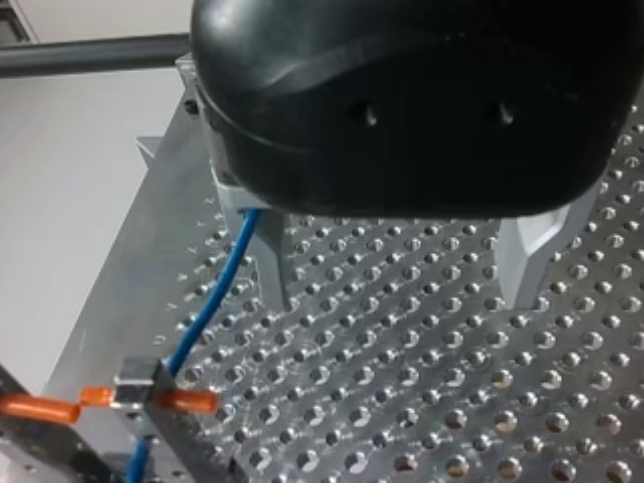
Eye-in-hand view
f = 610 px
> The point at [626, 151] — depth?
That's 13.6 inches.
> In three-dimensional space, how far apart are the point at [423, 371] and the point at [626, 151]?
7.3 inches or so.
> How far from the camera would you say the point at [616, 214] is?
12.4 inches.
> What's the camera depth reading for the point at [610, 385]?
It's roughly 10.0 inches from the lens.
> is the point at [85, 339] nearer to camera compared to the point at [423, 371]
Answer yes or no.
No.
